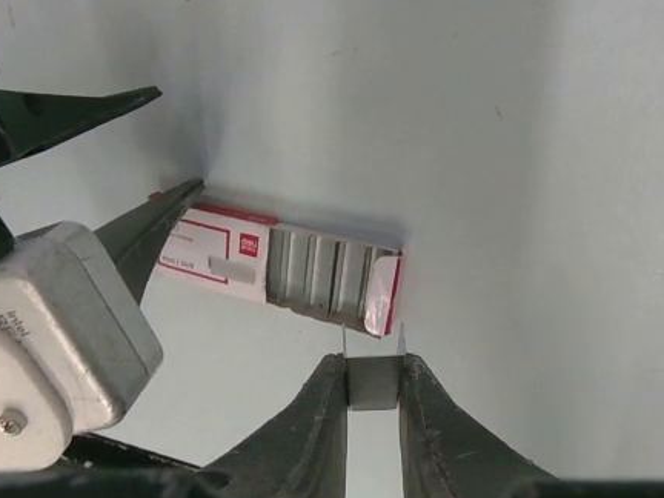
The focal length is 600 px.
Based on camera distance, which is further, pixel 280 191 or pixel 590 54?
pixel 280 191

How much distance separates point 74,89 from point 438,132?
187 mm

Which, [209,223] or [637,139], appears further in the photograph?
[209,223]

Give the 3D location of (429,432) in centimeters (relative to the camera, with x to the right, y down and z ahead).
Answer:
(1.5, 2.8, 9.0)

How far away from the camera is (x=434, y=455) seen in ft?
0.265

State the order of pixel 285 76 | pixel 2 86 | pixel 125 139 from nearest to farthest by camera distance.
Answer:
1. pixel 285 76
2. pixel 125 139
3. pixel 2 86

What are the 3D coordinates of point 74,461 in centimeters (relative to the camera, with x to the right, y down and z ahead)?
(-16.6, 13.8, 38.9)

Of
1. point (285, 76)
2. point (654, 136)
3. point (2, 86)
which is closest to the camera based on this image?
point (654, 136)

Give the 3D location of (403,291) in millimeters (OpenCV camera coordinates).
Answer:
(32, 19, 265)

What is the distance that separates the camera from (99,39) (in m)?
0.298

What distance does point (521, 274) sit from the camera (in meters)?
0.240

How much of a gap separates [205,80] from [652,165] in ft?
0.624

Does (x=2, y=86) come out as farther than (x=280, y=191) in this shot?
Yes

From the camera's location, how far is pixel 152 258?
0.838 feet

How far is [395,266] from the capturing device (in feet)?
0.830

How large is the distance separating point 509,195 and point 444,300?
2.09 inches

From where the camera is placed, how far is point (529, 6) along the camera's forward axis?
0.216 m

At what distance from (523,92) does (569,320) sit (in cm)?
9.1

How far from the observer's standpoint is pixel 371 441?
29.3cm

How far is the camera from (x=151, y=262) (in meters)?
0.254

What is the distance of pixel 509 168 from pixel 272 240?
0.109 meters

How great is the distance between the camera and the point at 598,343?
233 millimetres

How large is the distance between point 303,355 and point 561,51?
0.176 m
